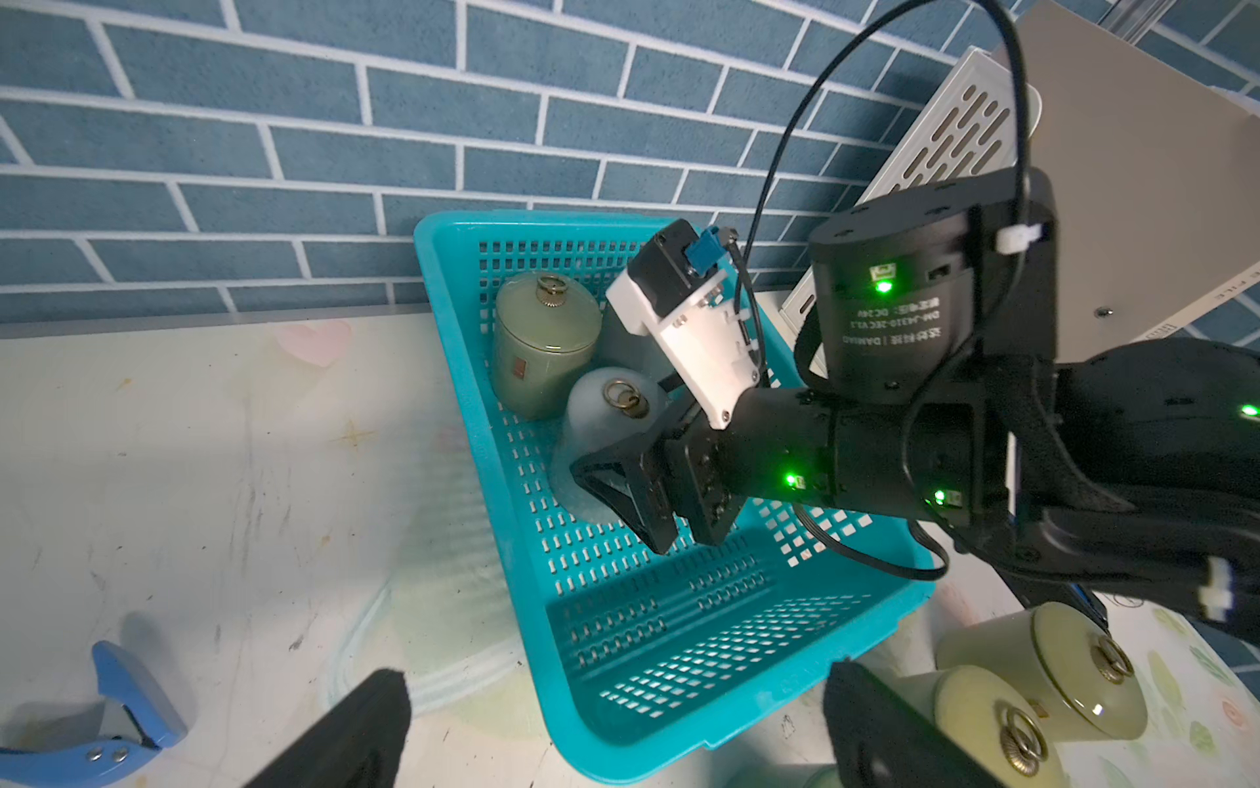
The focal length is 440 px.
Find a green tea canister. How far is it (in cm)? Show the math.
Pixel: (541, 356)
Opposite edges: (543, 418), (549, 274)
Apparent span = sqrt((549 - 543)^2 + (418 - 274)^2) = 144 px
True span ≈ 11.1 cm
Distance = focal length * true span / apparent span = 440 * 11.1 / 144 = 33.9 cm
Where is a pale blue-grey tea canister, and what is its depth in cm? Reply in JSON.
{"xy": [600, 417], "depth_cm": 28.5}
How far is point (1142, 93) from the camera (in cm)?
30.5
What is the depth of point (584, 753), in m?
0.178
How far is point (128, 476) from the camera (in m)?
0.279
